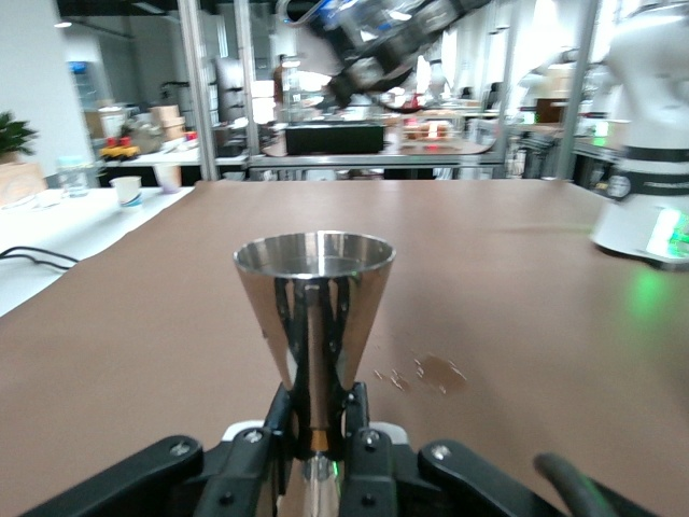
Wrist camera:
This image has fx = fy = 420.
- the spot at pixel (50, 326) range from camera (m): 0.538
- the spot at pixel (435, 334)–the spot at pixel (252, 89) distance (m): 1.692
- the spot at pixel (252, 89) depth (m): 1.865
- nearest pick (the spot at pixel (149, 390), the spot at pixel (440, 266)): spot at pixel (149, 390)
